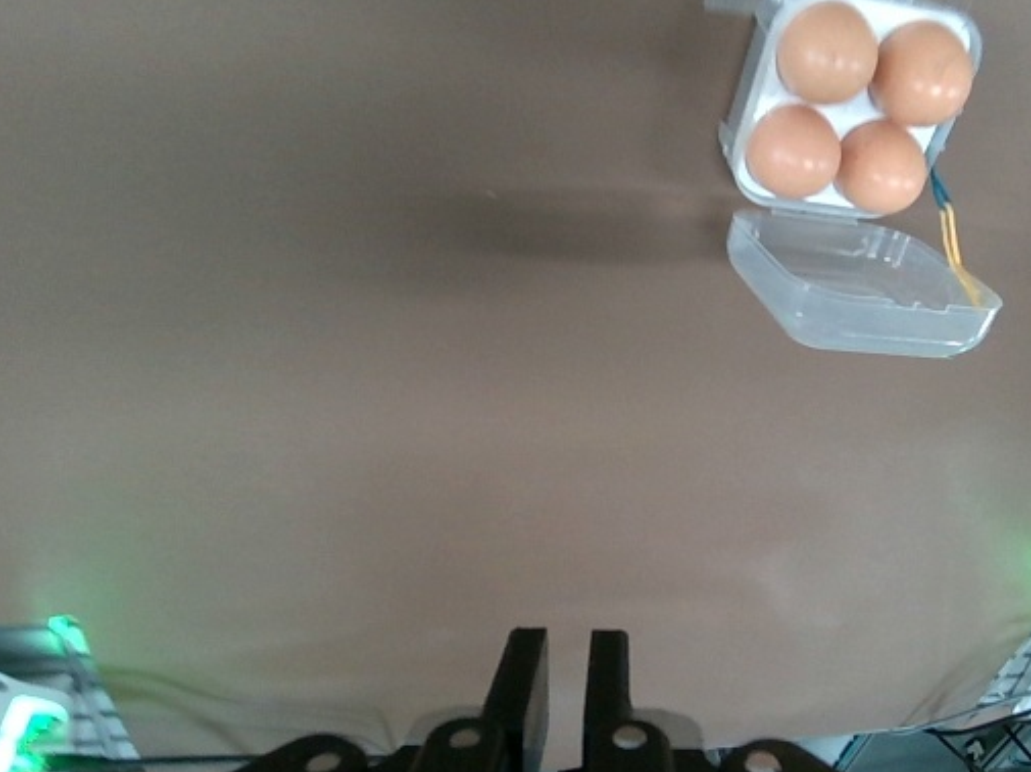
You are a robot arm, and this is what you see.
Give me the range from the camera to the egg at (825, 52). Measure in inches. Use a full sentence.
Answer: The estimated depth of the egg at (825, 52) from the camera is 13.0 in.
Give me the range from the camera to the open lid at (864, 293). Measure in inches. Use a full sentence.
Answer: The estimated depth of the open lid at (864, 293) from the camera is 12.3 in.
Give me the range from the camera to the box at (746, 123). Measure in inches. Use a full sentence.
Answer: The estimated depth of the box at (746, 123) from the camera is 14.4 in.
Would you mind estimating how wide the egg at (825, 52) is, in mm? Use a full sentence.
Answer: The true width of the egg at (825, 52) is 42 mm.
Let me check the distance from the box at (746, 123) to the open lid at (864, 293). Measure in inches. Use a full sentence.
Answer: The actual distance between the box at (746, 123) and the open lid at (864, 293) is close to 4.2 in.
